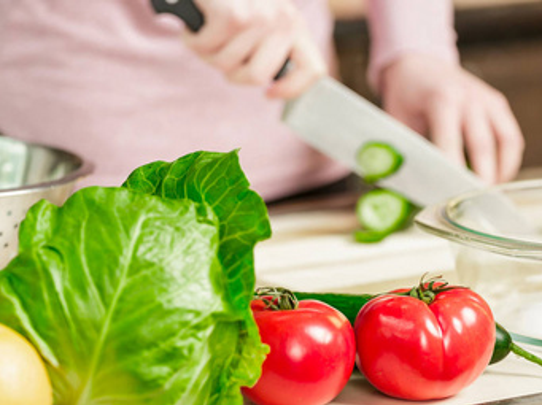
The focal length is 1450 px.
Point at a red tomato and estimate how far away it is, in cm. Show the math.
Location: (425, 343)
Edges: (358, 353), (495, 332)
Span in the image = √((495 − 358)² + (353 − 332)²) = 139 px
Actual span ≈ 7.9 cm
Distance = focal length × actual span ÷ span in the image = 1450 × 7.9 ÷ 139 = 82.4 cm
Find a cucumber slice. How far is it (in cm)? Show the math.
Location: (383, 212)
Edges: (356, 212), (412, 210)
Span in the image = √((412 − 356)² + (212 − 210)²) = 56 px
Actual span ≈ 5.0 cm
Distance = focal length × actual span ÷ span in the image = 1450 × 5.0 ÷ 56 = 129.5 cm
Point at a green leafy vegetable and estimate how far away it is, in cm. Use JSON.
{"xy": [142, 296], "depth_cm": 75.6}
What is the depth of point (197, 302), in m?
0.759
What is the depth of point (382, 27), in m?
1.533
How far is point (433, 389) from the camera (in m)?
0.822
